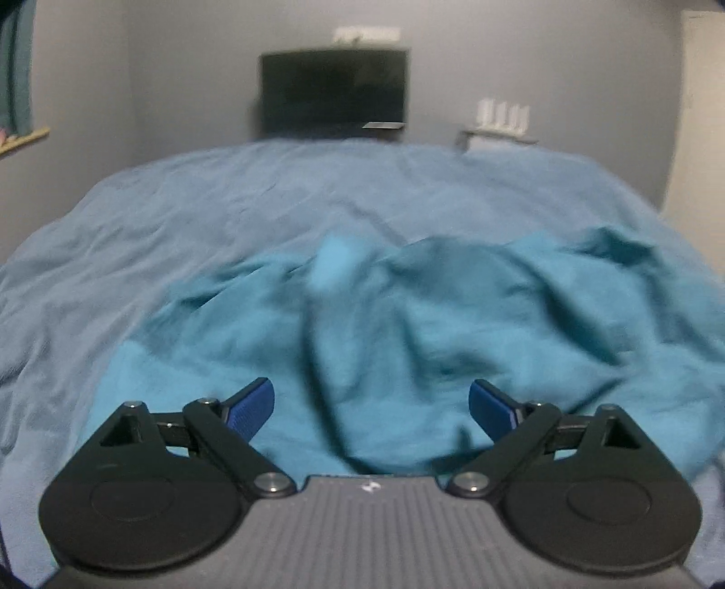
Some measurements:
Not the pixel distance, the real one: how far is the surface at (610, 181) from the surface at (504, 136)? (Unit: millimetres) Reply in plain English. About 1257 mm, straight-line.
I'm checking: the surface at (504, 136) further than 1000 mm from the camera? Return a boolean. True
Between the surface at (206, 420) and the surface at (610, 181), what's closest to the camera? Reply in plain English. That's the surface at (206, 420).
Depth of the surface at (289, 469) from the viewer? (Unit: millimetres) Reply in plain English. About 173 mm.
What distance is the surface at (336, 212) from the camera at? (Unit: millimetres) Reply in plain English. Roughly 516 mm from the viewpoint.
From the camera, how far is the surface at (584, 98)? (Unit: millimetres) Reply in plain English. Estimated at 1473 mm.
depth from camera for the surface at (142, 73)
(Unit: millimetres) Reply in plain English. It's about 1460 mm away.
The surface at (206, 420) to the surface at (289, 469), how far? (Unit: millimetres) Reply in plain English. I get 111 mm.
